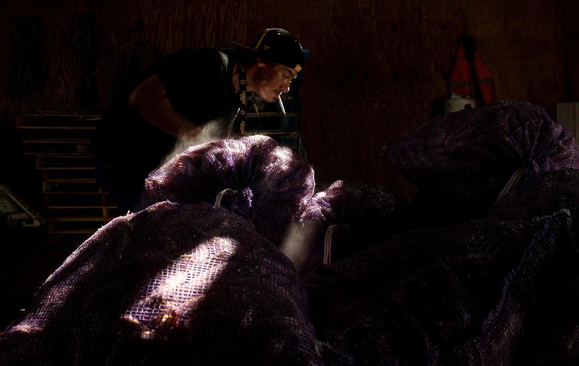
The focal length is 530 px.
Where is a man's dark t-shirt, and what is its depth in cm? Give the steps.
Pixel: (148, 141)
Endpoints: (98, 182), (231, 54)
Span in the image = sqrt((231 - 98)^2 + (182 - 54)^2) = 185 px
True span ≈ 74.2 cm
Distance from the camera = focal length * true span / span in the image = 530 * 74.2 / 185 = 212.6 cm
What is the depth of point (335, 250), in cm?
124.4
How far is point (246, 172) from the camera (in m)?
1.319
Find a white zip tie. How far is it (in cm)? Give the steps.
Pixel: (509, 186)
Endpoints: (490, 208), (522, 169)
Span in the image = sqrt((522 - 490)^2 + (208 - 169)^2) = 50 px
True span ≈ 11.8 cm
Distance from the camera = focal length * true span / span in the image = 530 * 11.8 / 50 = 125.1 cm
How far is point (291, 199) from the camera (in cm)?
134.5
